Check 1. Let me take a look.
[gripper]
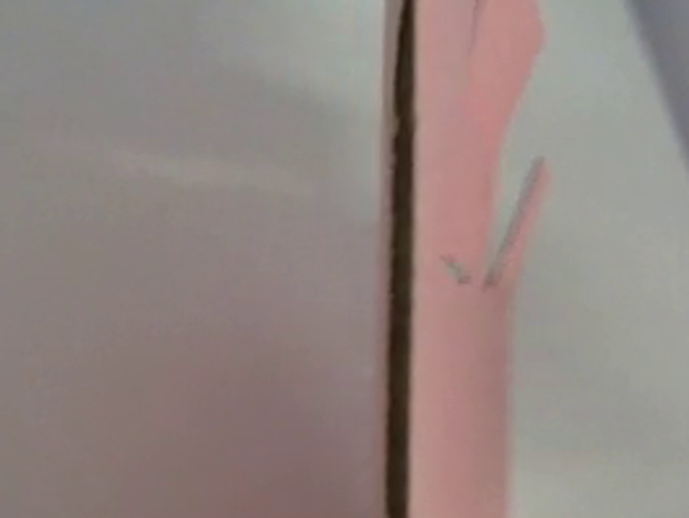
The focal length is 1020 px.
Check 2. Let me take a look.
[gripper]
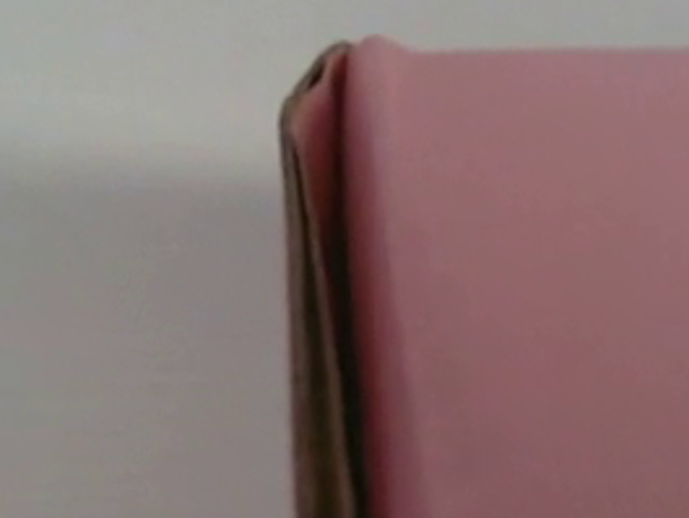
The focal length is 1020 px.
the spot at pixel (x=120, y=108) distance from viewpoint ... 27.9 cm
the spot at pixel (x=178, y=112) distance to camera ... 28.4 cm
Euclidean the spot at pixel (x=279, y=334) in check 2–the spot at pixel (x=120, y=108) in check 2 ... 7.7 cm
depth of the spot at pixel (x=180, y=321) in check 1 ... 31.2 cm
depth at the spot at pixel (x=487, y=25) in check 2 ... 34.7 cm
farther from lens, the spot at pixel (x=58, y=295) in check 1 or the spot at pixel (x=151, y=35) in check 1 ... The spot at pixel (x=151, y=35) in check 1
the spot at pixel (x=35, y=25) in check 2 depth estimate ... 28.7 cm
